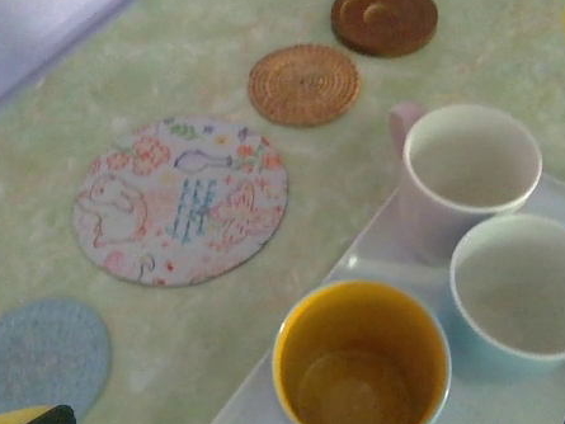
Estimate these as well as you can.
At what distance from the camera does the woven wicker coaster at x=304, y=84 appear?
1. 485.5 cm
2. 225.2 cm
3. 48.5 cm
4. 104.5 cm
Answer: 3
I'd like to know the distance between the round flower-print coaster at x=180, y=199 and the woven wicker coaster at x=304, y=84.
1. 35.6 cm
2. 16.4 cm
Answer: 2
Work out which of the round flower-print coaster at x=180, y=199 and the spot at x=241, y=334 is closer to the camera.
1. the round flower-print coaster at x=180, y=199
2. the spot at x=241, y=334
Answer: 2
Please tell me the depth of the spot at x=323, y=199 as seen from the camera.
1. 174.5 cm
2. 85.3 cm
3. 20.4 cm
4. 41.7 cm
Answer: 4
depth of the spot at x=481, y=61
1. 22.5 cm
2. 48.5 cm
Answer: 2
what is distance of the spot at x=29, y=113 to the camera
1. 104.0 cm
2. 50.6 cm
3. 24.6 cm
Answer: 2
